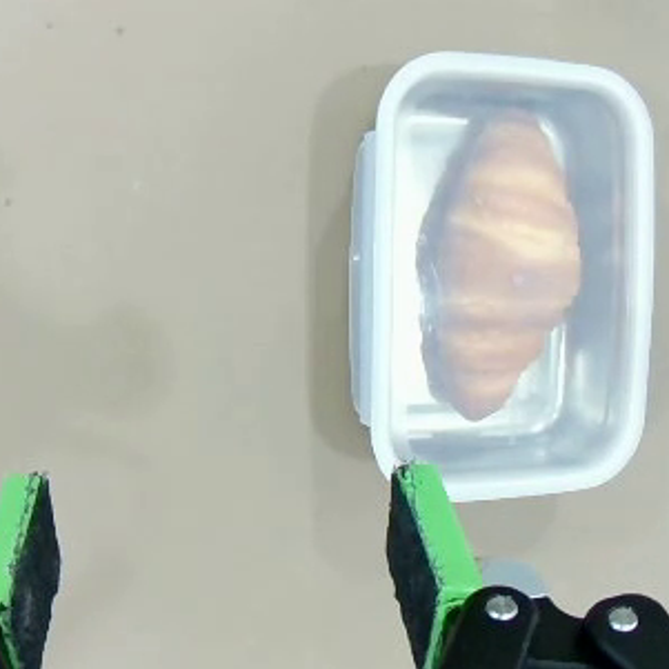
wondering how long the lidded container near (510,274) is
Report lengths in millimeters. 208 millimeters.
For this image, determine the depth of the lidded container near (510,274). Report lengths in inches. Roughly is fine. 15 inches.
